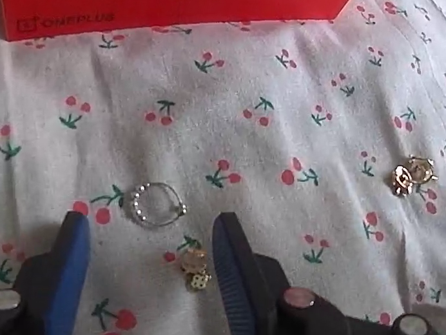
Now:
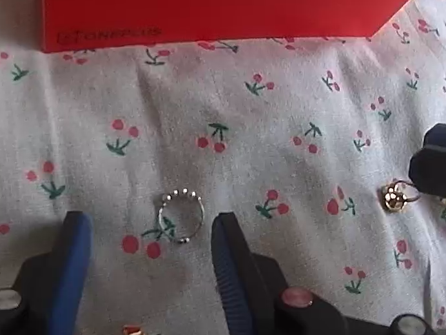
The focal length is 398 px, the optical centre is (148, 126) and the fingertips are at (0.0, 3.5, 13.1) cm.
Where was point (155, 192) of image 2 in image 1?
[104, 161]
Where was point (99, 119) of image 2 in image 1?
[53, 95]
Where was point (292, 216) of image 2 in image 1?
[244, 185]
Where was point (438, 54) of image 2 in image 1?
[406, 33]
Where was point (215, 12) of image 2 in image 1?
out of view
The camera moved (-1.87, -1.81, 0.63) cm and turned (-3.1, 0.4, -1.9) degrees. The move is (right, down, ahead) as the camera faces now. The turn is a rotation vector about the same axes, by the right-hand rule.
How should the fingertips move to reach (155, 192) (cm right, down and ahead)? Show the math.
Same point in image 1: (104, 161)
Lens distortion: small
Without the rotation = (104, 161) rotated by (3.1, -0.4, 1.9) degrees = (101, 138)
Disparity in x = 101 - 155 = -54 px
Pixels from centre = 101 - 148 = -47 px
Depth = (focal length * move right - pixels from centre * move ahead) / disparity = (398 * (-1.87) - (-47) * 0.63) / (-54) = (-744.26 - (-29.61)) / (-54) = -714.65 / (-54) = 13.2 cm
Right of the camera = (x - centre x) * depth / focal length = (155 - 148) * 13.2 / 398 = 0.2 cm
Down from the camera = (y - centre y) * depth / focal length = (192 - 126) * 13.2 / 398 = 2.2 cm
Offset = (right, down, depth) - fingertips = (0.2, 2.2, 13.2) - (0.0, 3.5, 13.1) = (0.2, -1.3, 0.1) cm
Would the fingertips close on that exact spot? maybe
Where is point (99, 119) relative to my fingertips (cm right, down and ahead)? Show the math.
Same point in image 1: (53, 95)
Lens distortion: small
Without the rotation = (53, 95) rotated by (3.1, -0.4, 1.9) degrees = (51, 70)
Disparity in y = 70 - 119 = -49 px
Pixels from centre = 70 - 126 = -56 px
Depth = (focal length * move down - pixels from centre * move ahead) / disparity = (398 * (-1.81) - (-56) * 0.63) / (-49) = (-720.38 - (-35.28)) / (-49) = -685.1 / (-49) = 14.0 cm
Right of the camera = (x - centre x) * depth / focal length = (99 - 148) * 14.0 / 398 = -1.7 cm
Down from the camera = (y - centre y) * depth / focal length = (119 - 126) * 14.0 / 398 = -0.2 cm
Offset = (right, down, depth) - fingertips = (-1.7, -0.2, 14.0) - (0.0, 3.5, 13.1) = (-1.7, -3.7, 0.9) cm
Would the fingertips close on that exact spot? no
